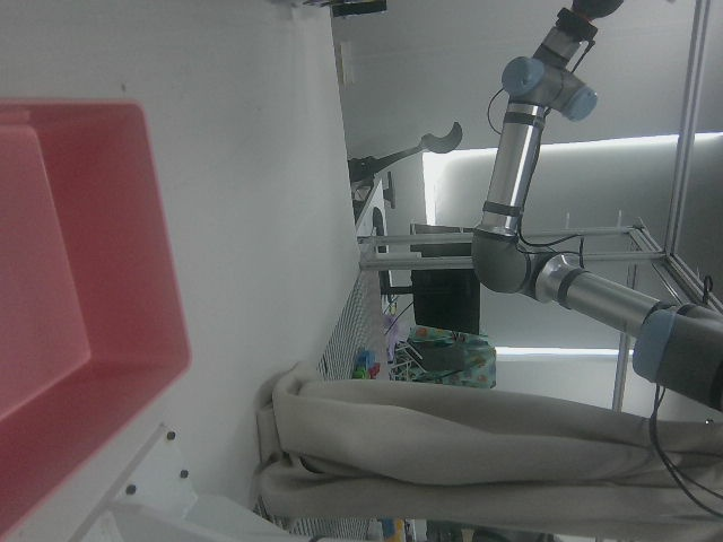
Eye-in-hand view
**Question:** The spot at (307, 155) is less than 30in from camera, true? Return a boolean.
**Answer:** false

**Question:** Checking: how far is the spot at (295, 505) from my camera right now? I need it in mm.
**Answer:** It's roughly 853mm from the lens.

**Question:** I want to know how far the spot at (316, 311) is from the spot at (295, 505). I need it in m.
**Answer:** Looks like 0.47m.

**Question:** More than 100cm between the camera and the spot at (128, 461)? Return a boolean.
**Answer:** false

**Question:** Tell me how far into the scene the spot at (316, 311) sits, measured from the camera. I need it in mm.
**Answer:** Close to 1225mm.

